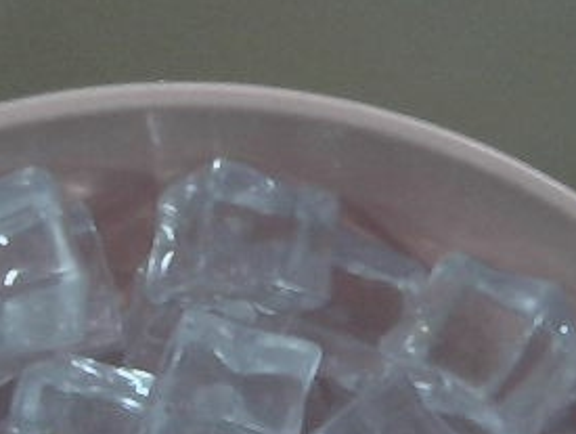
Seen from the camera, the spot at [204, 395] lies at a depth of 175 millimeters.
The camera is separated from the spot at [428, 26] by 233 millimeters.
In this image, the depth of the spot at [392, 97] is roughly 230 millimeters.
Between the spot at [80, 357] and the spot at [537, 68], the lens is nearest to the spot at [80, 357].
In camera coordinates, the spot at [428, 122] has a depth of 230 millimeters.
Straight-line distance, the spot at [568, 124] to the spot at [392, 97]: 44 millimeters.
